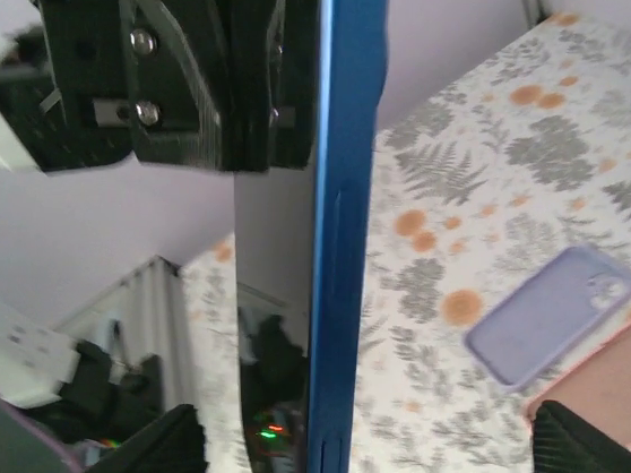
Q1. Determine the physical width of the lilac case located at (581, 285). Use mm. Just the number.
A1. 78

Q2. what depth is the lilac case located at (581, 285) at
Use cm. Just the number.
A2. 45.0

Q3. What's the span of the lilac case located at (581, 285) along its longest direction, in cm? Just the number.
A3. 15.7

